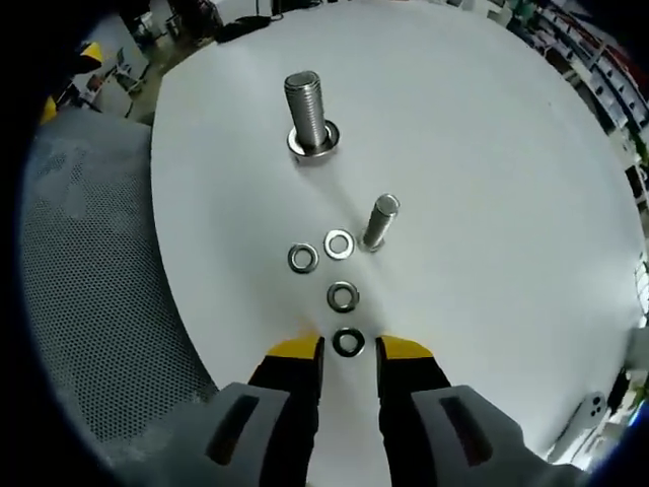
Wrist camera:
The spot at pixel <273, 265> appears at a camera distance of 0.137 m.
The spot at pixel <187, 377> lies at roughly 0.119 m from the camera.
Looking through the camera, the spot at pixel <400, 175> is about 0.148 m away.
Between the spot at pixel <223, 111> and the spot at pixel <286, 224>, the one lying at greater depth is the spot at pixel <223, 111>.
